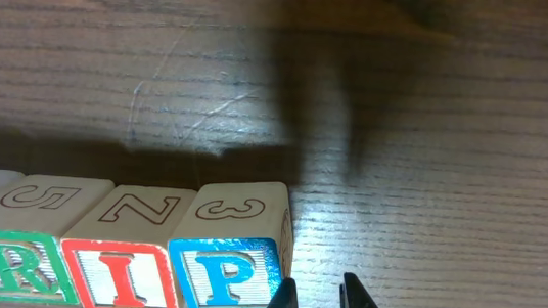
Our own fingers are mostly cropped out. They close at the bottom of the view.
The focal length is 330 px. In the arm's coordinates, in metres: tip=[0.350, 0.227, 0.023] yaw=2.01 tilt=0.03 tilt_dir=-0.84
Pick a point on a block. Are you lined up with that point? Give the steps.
Block: at (230, 245)
Going straight down, the gripper lands at: (313, 239)
Error right in the picture ≈ -0.022 m
Error up in the picture ≈ 0.019 m
Picture right, in the arm's axes = (cos(yaw), sin(yaw)) = (cos(2.01), sin(2.01)) = (-0.425, 0.905)
Picture up, in the arm's axes = (-sin(yaw), cos(yaw)) = (-0.905, -0.425)
Move = error right × picture right + error up × picture up = -0.022 × (-0.425, 0.905) + 0.019 × (-0.905, -0.425) = (-0.008, -0.028) m
New position = tip + move = (0.350, 0.227) + (-0.008, -0.028) = (0.342, 0.199) m
Length of the move = √((-0.008)² + (-0.028)²) = 0.029 m
Lined up (within 0.02 m)? 0.029 ≥ 0.02, so no
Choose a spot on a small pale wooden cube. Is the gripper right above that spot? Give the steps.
Small pale wooden cube: at (35, 208)
Going straight down, the gripper lands at: (313, 239)
Error right in the picture ≈ -0.082 m
Error up in the picture ≈ 0.023 m
Picture right, in the arm's axes = (cos(yaw), sin(yaw)) = (cos(2.01), sin(2.01)) = (-0.425, 0.905)
Picture up, in the arm's axes = (-sin(yaw), cos(yaw)) = (-0.905, -0.425)
Move = error right × picture right + error up × picture up = -0.082 × (-0.425, 0.905) + 0.023 × (-0.905, -0.425) = (0.014, -0.084) m
New position = tip + move = (0.350, 0.227) + (0.014, -0.084) = (0.364, 0.143) m
Length of the move = √(0.014² + (-0.084)²) = 0.085 m
Lined up (within 0.02 m)? 0.085 ≥ 0.02, so no
